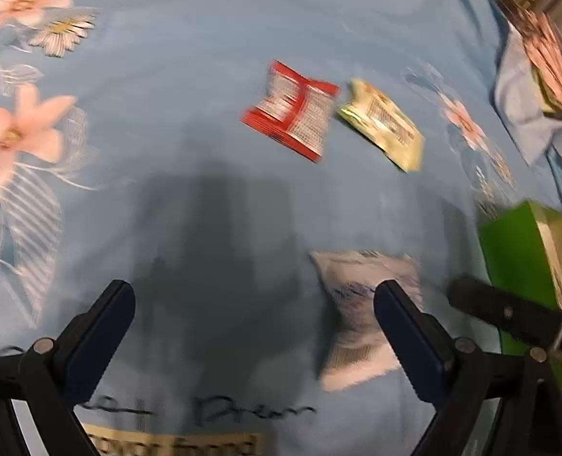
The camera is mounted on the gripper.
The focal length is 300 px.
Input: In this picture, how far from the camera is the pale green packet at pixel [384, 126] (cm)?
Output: 23.2
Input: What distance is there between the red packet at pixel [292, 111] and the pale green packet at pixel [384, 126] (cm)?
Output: 8.4
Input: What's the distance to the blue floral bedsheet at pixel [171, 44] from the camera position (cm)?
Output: 20.1
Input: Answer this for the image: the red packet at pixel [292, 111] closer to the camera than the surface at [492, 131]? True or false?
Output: true
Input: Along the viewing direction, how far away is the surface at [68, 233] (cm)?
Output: 12.7
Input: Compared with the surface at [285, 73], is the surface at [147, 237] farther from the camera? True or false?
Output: false
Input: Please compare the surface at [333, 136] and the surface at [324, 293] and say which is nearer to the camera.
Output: surface at [324, 293]
